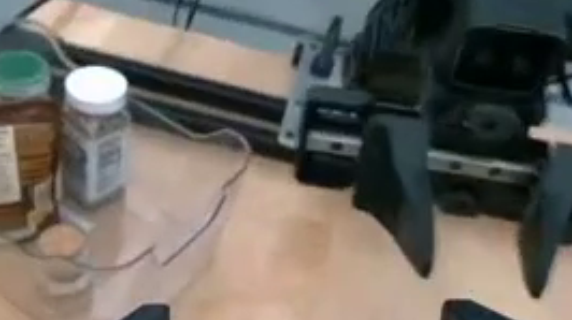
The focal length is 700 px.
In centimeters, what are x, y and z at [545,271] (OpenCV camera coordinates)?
(11.1, 4.9, 30.6)

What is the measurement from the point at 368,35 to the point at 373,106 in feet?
0.82

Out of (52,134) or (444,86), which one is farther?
(52,134)

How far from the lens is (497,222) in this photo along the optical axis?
0.65 m

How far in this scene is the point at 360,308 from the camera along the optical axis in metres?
0.54

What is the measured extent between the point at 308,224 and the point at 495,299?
0.537 feet

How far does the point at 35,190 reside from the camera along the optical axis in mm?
485

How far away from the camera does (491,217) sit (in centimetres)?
64.7

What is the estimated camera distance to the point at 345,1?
8.915ft

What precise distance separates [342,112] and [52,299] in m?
0.26

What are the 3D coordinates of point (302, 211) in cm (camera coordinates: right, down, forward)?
(1.3, 4.5, 60.5)

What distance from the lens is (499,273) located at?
0.60 m

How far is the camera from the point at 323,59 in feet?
2.44

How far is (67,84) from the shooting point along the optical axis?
505mm

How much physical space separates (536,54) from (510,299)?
11.49 inches

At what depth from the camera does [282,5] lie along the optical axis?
2619 mm

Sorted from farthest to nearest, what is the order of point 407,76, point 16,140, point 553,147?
point 407,76
point 16,140
point 553,147

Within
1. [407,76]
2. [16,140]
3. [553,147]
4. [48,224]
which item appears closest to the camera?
[553,147]

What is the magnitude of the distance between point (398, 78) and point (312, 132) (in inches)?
9.26

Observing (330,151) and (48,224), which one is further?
(48,224)

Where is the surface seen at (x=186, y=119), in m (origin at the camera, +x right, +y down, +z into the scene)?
(-0.095, -0.038, 0.656)

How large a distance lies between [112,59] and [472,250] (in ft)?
1.26
